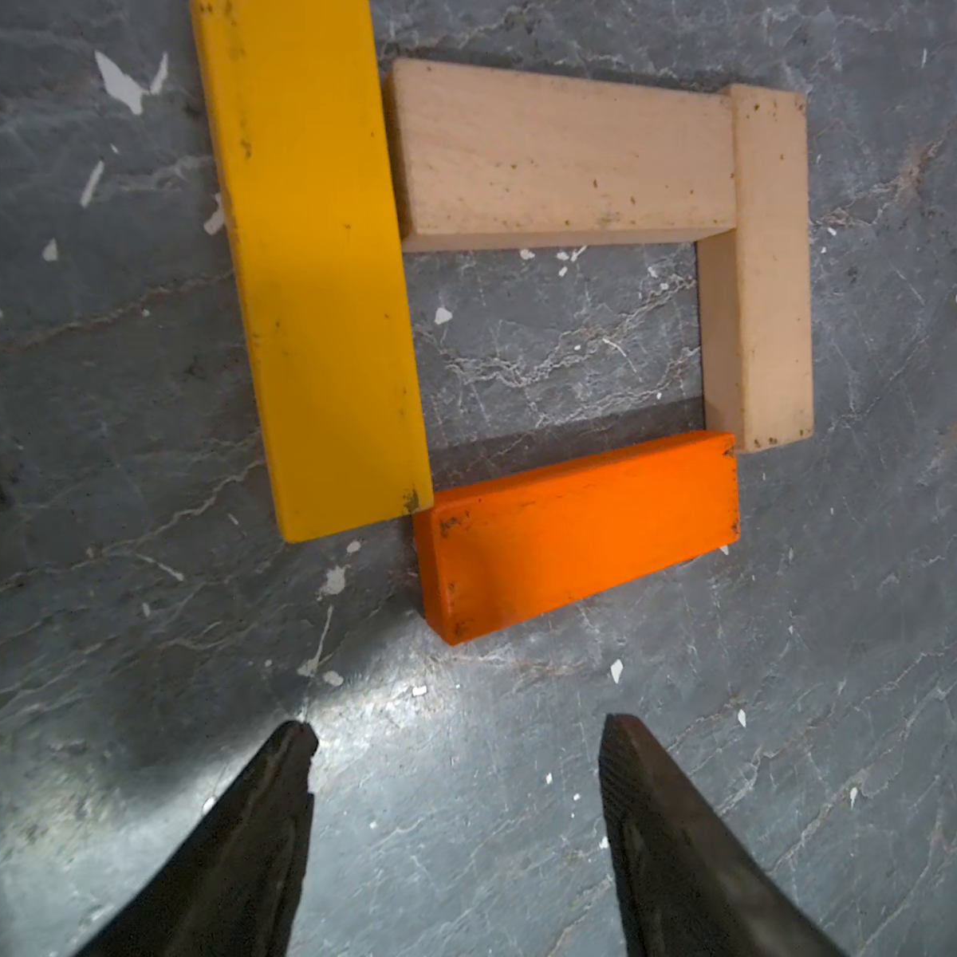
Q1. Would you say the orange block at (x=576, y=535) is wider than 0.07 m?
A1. nope

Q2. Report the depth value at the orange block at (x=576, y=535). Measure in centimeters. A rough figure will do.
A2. Roughly 12 cm.

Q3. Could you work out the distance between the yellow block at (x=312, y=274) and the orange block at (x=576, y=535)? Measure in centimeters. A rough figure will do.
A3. About 8 cm apart.

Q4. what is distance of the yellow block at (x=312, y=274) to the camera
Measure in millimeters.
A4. Approximately 94 mm.

